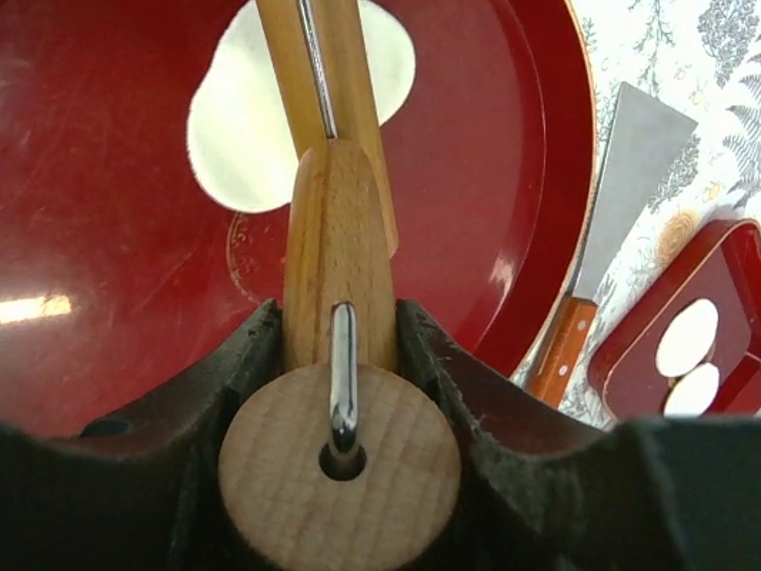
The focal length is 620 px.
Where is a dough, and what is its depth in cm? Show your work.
Pixel: (687, 339)
Opposite edges: (669, 376), (707, 300)
Span in the image = √((707 − 669)² + (376 − 300)²) = 85 px
Actual span ≈ 6.4 cm
Depth = focal length × actual span ÷ span in the image = 620 × 6.4 ÷ 85 = 46.7 cm
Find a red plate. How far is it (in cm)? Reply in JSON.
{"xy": [73, 274], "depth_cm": 23.2}
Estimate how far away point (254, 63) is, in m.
0.232
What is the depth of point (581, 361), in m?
0.419
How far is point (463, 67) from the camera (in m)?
0.280
